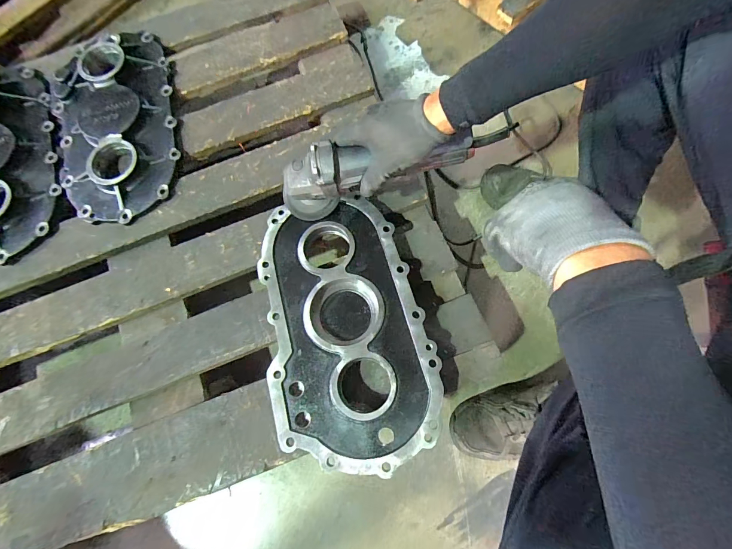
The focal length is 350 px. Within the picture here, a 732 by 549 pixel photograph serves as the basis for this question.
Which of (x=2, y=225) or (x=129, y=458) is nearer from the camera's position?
(x=129, y=458)

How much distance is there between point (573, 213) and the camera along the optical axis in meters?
0.258

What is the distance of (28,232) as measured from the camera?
0.591 m

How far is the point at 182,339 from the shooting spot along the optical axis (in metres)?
0.551

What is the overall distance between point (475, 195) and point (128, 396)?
721mm

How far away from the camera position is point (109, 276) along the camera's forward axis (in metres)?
0.583

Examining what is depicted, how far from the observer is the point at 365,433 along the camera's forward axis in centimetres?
45.9

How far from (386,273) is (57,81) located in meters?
0.727

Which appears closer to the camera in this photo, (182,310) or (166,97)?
(182,310)

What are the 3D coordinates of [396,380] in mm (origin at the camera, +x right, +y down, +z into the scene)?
(41, 144, 473)

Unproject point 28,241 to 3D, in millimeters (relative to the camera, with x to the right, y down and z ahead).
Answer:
(-569, -55, 589)

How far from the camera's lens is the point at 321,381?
18.98 inches

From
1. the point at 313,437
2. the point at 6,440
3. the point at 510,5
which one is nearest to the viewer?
the point at 313,437

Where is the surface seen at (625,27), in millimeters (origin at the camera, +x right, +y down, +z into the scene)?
(215, -205, 291)

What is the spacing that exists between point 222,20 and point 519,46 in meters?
0.646

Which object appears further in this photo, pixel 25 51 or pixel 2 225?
pixel 25 51

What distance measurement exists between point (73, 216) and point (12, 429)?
13.46 inches

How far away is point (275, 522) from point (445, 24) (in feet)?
3.692

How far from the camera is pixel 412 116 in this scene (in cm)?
39.2

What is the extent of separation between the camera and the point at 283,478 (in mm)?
619

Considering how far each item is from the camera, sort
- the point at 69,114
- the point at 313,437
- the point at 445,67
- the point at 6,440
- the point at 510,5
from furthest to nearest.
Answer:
the point at 445,67 → the point at 510,5 → the point at 69,114 → the point at 6,440 → the point at 313,437

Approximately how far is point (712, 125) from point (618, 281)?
0.281 m

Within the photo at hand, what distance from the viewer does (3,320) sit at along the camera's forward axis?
569 mm
